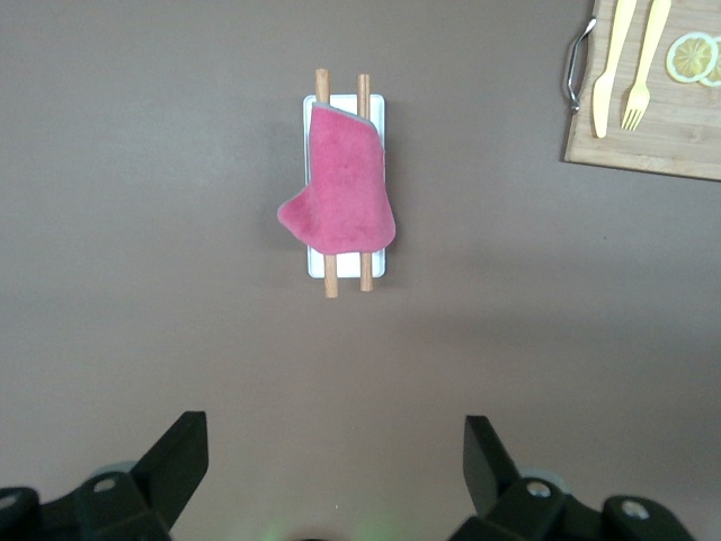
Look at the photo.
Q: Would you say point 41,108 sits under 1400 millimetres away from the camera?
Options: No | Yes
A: Yes
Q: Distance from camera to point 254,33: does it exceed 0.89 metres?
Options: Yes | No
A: No
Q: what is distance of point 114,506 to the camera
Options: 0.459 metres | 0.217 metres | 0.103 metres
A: 0.103 metres
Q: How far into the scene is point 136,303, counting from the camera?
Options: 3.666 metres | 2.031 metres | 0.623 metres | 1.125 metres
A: 0.623 metres
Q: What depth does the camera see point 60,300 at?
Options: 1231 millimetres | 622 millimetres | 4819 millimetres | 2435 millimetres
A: 622 millimetres
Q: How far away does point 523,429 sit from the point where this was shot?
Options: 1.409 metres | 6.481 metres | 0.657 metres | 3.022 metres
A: 0.657 metres
